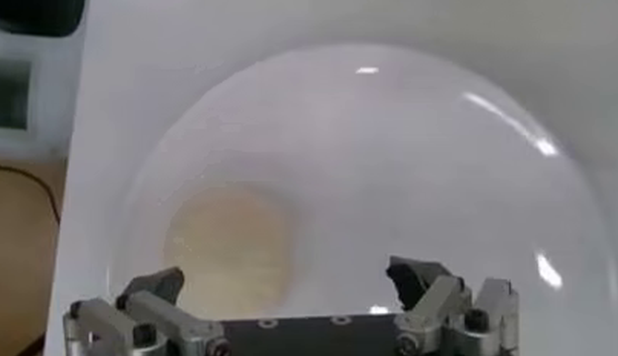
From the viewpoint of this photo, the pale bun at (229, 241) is 12.9 inches away.
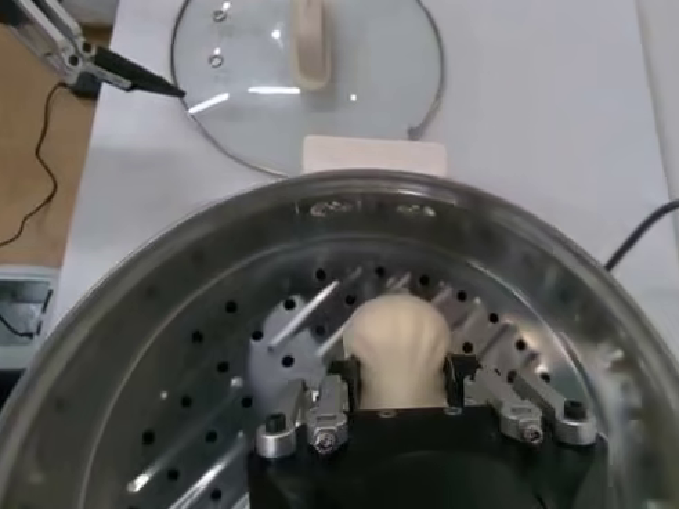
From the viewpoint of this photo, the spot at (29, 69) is 51.7 inches away.
